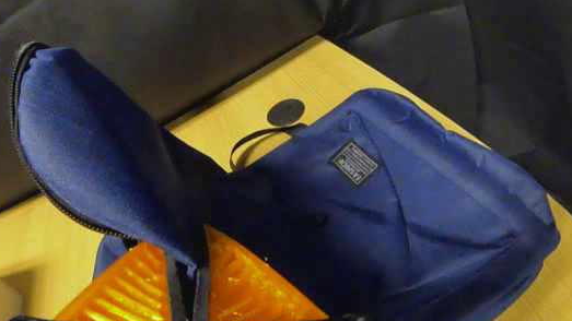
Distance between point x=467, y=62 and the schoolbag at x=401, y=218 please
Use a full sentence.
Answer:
The straight-line distance between point x=467, y=62 and the schoolbag at x=401, y=218 is 54.0 cm.
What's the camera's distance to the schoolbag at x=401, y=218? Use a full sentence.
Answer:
As far as I can tell, the schoolbag at x=401, y=218 is 27.6 cm from the camera.
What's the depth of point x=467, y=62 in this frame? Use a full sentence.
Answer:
The depth of point x=467, y=62 is 64.6 cm.
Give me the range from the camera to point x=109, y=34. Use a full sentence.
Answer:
The estimated depth of point x=109, y=34 from the camera is 37.7 cm.
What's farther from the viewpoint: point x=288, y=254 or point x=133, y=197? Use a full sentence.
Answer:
Of the pair point x=288, y=254 and point x=133, y=197, the one farther out is point x=288, y=254.
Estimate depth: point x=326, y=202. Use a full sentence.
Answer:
The range from the camera to point x=326, y=202 is 30.7 cm.
